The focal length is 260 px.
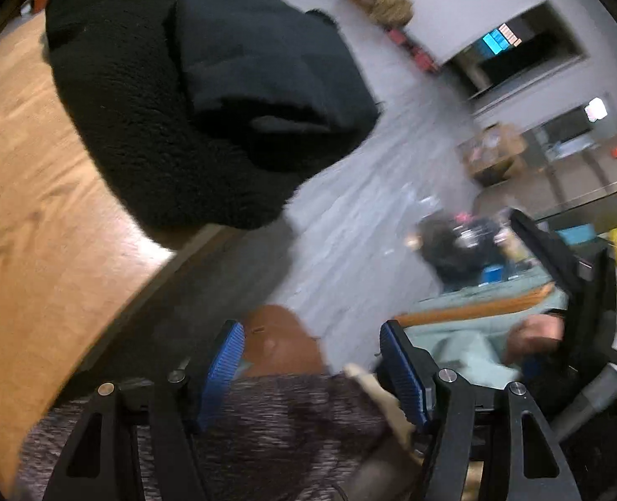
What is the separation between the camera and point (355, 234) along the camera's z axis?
0.815 metres

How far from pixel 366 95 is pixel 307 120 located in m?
0.089

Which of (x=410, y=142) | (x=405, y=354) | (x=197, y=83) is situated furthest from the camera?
(x=410, y=142)

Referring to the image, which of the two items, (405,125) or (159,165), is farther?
(405,125)

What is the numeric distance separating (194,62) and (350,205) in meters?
0.755

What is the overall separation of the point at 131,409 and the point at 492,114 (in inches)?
152.21

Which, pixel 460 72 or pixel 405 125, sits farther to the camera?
pixel 460 72

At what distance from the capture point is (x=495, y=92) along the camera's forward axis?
93.64 inches

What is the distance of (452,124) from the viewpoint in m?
1.831

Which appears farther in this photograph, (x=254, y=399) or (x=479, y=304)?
(x=479, y=304)

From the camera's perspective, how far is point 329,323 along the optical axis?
67.8 cm

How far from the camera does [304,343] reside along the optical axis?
0.397m

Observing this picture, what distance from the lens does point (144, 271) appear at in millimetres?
163

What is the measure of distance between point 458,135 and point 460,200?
0.905 meters

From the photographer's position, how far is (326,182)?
815 millimetres

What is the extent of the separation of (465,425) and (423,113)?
1965 millimetres

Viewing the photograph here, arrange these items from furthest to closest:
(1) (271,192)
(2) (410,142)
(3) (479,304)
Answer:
1. (2) (410,142)
2. (3) (479,304)
3. (1) (271,192)

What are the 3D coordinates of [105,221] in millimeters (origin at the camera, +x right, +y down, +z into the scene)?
(-161, -24, 154)

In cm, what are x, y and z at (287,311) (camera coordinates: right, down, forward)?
(-4.1, 12.0, 48.9)

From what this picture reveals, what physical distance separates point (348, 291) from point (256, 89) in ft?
2.166

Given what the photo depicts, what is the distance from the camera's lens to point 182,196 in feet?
0.508

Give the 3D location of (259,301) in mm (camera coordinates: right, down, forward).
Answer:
(-120, 124, 602)

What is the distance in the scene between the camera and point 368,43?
156.7 cm
